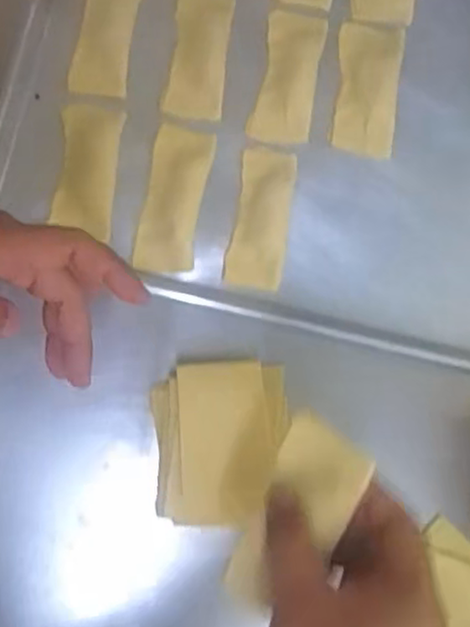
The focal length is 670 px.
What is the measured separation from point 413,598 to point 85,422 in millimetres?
262

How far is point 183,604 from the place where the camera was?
543 millimetres

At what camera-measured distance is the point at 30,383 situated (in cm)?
50.7

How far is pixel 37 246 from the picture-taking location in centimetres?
31.6

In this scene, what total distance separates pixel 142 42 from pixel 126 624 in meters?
0.464

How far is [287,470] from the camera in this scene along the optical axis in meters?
0.381

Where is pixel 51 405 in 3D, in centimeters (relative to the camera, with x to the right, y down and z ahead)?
(-13.8, 6.8, 51.1)

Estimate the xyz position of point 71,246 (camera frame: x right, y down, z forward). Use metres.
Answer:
(-0.080, -0.032, 0.320)

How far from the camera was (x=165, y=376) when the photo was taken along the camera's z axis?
50.5cm

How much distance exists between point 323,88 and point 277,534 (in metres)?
0.338

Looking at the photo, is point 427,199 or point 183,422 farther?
point 427,199

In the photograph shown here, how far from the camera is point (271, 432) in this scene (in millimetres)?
462

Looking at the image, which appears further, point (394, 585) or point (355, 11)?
point (355, 11)

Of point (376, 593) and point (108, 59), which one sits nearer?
point (376, 593)

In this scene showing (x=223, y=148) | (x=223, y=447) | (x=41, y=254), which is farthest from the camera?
(x=223, y=148)

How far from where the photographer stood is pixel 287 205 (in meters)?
0.516

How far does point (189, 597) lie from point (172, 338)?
0.194 meters

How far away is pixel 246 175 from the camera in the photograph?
20.42 inches

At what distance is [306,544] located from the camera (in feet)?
1.166

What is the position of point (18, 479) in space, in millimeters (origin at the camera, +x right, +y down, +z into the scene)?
(-165, 124, 522)

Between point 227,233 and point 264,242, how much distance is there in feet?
0.096

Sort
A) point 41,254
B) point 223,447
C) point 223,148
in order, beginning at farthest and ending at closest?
point 223,148
point 223,447
point 41,254

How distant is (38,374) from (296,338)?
19.7 centimetres
